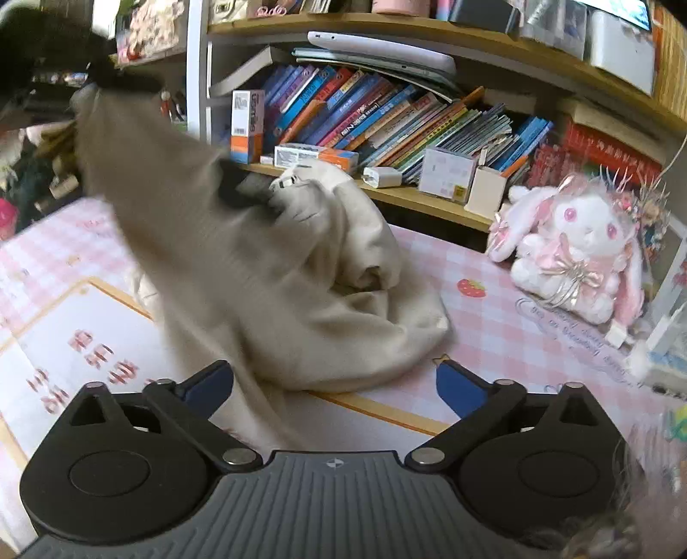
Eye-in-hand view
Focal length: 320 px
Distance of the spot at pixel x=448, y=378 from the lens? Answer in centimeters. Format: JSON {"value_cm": 11.6}
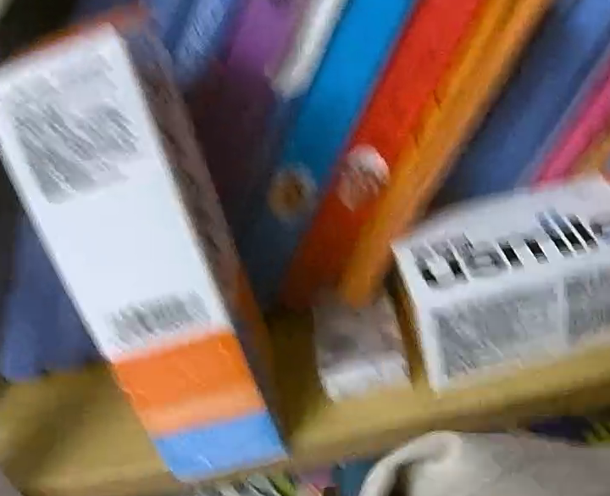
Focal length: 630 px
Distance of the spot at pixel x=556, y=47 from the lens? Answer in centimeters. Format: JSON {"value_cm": 21.0}
